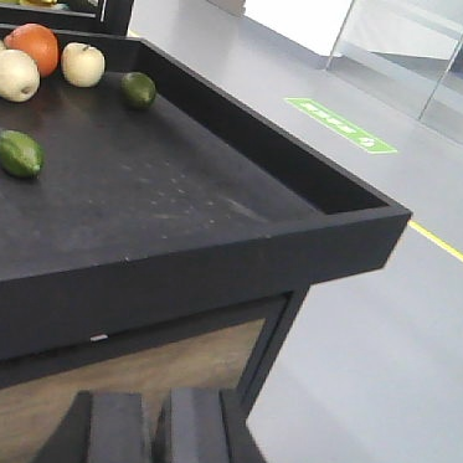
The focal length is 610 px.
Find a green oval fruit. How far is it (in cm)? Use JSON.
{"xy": [17, 154], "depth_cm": 79.1}
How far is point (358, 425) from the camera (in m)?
1.599
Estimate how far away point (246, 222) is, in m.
0.866
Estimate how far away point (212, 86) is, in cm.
113.9
